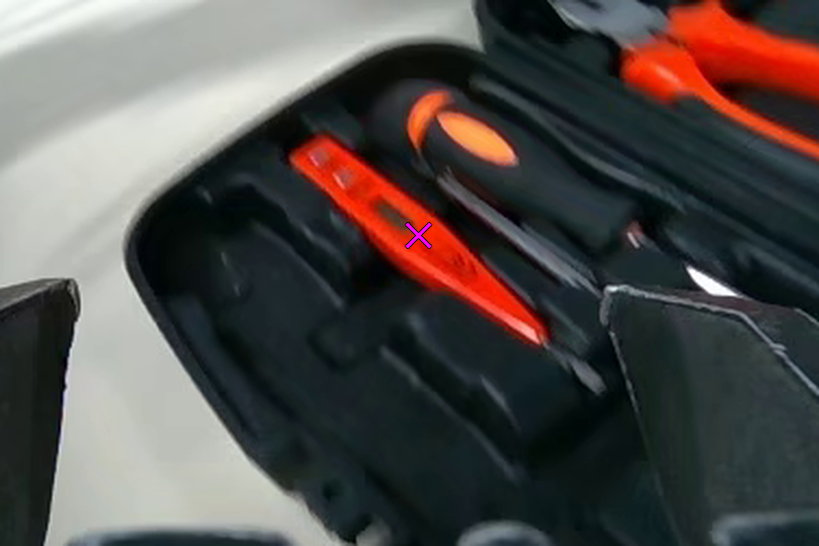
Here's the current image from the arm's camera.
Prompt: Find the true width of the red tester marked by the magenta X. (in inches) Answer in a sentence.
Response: I'd estimate 0.7 inches.

